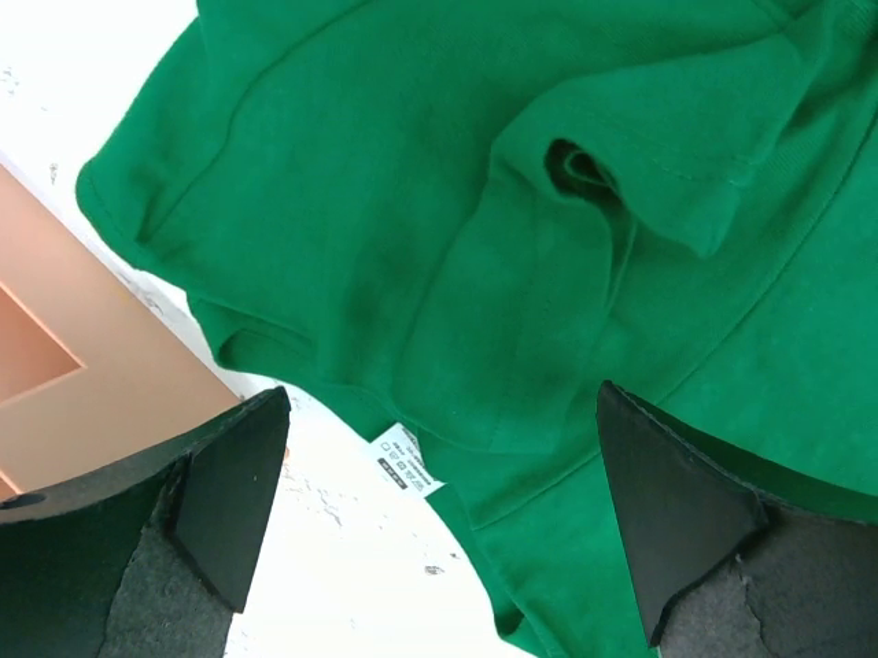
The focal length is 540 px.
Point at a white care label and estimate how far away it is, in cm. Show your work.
Position in the image: (394, 451)
Edges: (384, 434), (425, 496)
Size in pixels = √((425 − 384)² + (496 − 434)²) = 74 px
True size ≈ 3.2 cm
Depth = focal length × true size / size in pixels = 540 × 3.2 / 74 = 23.4 cm
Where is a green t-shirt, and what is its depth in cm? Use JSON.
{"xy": [446, 215], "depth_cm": 16.8}
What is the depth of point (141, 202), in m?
0.199
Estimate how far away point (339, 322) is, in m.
0.199
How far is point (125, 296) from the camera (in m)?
0.246
